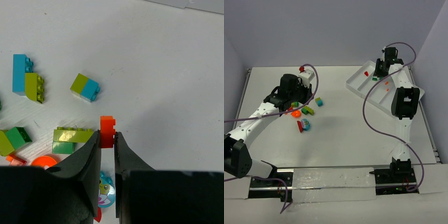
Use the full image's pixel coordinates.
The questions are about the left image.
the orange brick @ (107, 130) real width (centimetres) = 1.1
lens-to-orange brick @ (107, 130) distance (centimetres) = 13.7
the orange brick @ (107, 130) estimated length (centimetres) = 2.5
